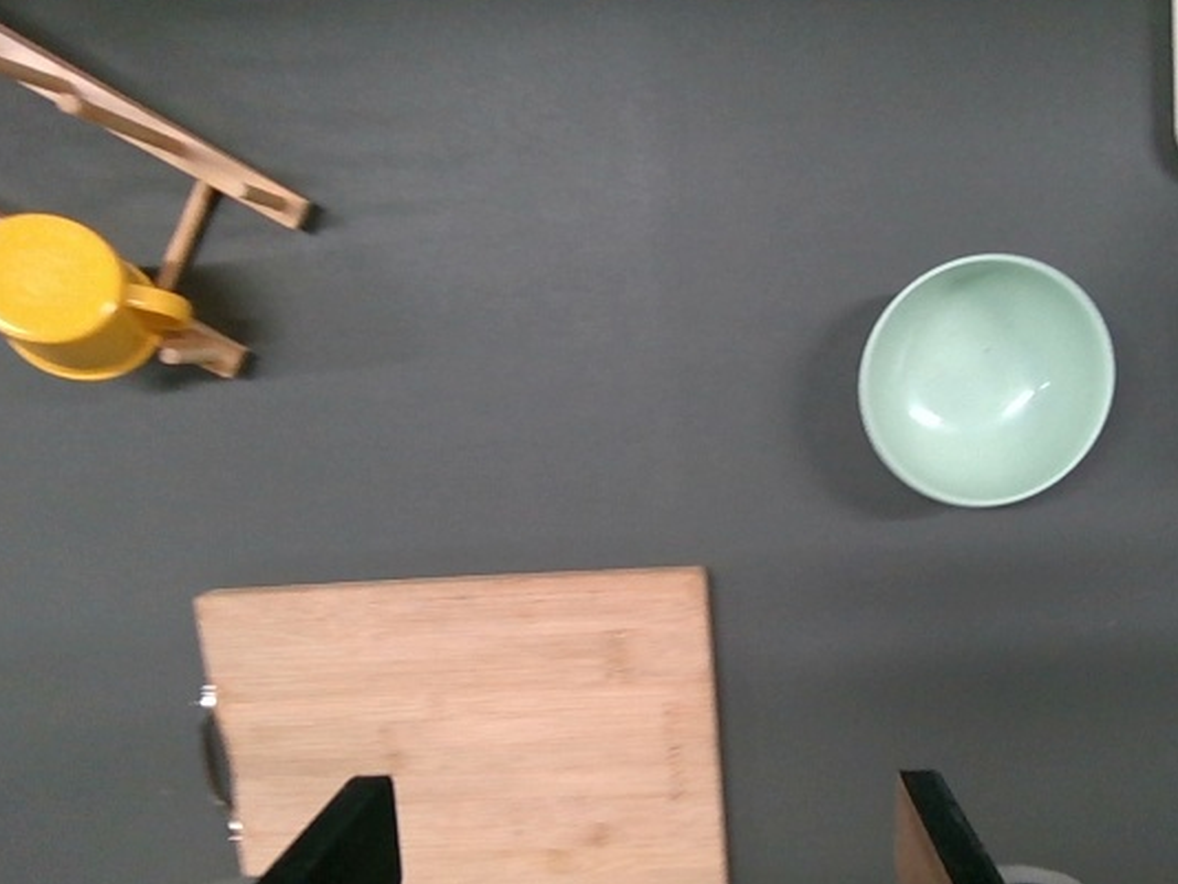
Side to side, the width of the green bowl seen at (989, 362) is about 5in.
